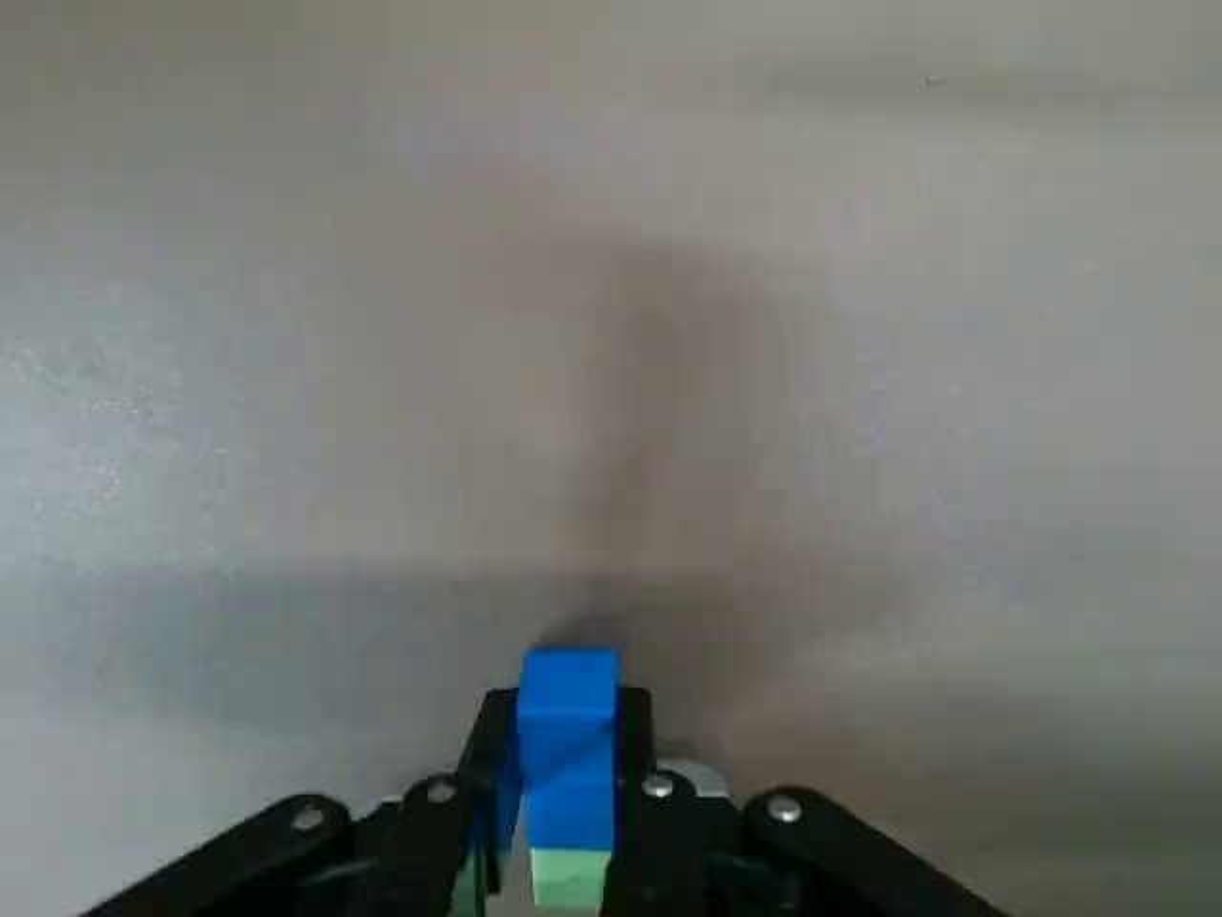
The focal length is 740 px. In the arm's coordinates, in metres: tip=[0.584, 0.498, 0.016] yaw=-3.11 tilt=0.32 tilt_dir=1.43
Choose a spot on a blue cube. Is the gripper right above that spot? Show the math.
Blue cube: pixel (568, 713)
Going straight down, the gripper lands at: (573, 720)
Offset right in the image ≈ 0.001 m
Offset up in the image ≈ 0.015 m
Image right, in the arm's axes = (cos(yaw), sin(yaw)) = (cos(-3.11), sin(-3.11)) = (-1.000, -0.032)
Image up, in the arm's axes = (-sin(yaw), cos(yaw)) = (0.032, -1.000)
Move = offset right × image right + offset up × image up = 0.001 × (-1.000, -0.032) + 0.015 × (0.032, -1.000) = (-0.001, -0.015) m
Goal = tip + move = (0.584, 0.498) + (-0.001, -0.015) = (0.583, 0.483) m
Length of the move = √((-0.001)² + (-0.015)²) = 0.015 m
Lined up (within 0.02 m)? 0.015 < 0.02, so yes
